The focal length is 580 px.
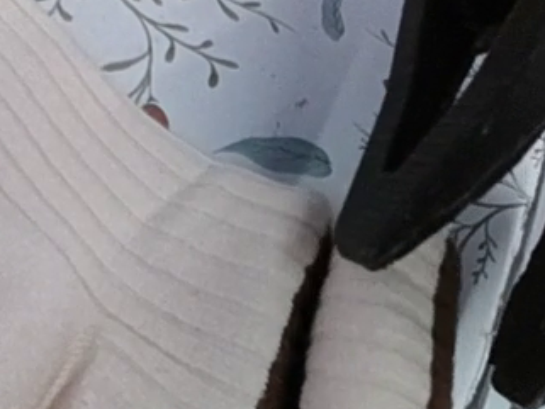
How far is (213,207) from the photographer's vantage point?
11.4 centimetres

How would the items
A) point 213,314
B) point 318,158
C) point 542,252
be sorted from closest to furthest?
point 213,314
point 542,252
point 318,158

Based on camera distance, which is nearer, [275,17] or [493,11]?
[493,11]

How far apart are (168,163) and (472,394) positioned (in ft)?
0.299

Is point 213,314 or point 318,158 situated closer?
point 213,314

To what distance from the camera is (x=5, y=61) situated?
111 millimetres

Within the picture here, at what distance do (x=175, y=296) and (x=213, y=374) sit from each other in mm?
15

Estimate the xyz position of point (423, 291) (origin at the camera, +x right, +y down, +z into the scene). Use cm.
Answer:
(2.7, 1.6, 10.1)

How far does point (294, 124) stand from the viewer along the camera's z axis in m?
0.151

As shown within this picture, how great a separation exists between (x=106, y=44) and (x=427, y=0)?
0.076m

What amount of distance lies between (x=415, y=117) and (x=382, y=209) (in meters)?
0.024

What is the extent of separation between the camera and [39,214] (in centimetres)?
9.9

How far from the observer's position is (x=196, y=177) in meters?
0.120

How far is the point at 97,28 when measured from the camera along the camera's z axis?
13.7 centimetres

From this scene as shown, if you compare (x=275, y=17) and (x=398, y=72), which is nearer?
(x=398, y=72)

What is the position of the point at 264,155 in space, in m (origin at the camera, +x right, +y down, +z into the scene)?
(-0.002, -0.012, 0.140)

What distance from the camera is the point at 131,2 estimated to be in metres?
0.146

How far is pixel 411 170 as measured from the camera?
0.281ft

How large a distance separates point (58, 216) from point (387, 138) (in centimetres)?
6.0

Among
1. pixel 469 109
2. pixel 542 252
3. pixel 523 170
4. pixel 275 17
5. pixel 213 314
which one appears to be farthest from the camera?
pixel 523 170

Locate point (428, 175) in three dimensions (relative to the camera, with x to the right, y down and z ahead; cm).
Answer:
(2.2, -0.4, 8.1)

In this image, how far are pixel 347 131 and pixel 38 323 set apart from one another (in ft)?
0.329

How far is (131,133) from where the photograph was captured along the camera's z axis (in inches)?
4.66
